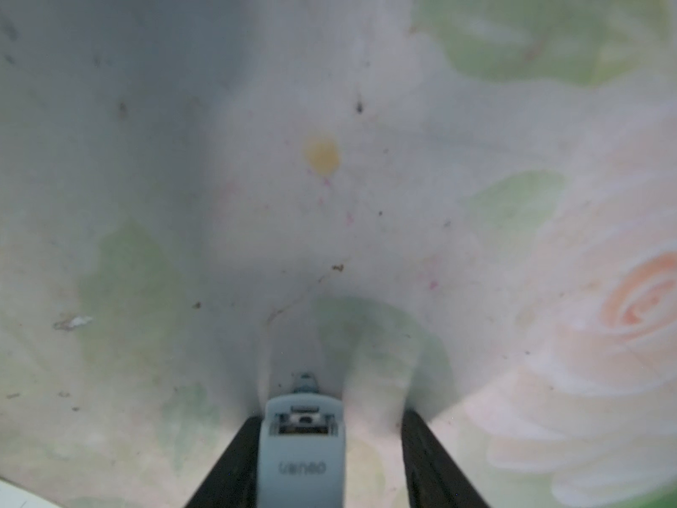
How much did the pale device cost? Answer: I can't tell its price from the photo.
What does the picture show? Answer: A small pale device with lettering on it sits between two dark gripper fingers, above a stained, floral-patterned surface.
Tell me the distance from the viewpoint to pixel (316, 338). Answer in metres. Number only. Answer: 0.080
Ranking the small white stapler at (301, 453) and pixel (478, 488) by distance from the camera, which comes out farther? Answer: pixel (478, 488)
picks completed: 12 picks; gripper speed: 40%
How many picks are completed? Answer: 12 picks have been completed.
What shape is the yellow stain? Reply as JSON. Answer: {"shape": "roughly round"}
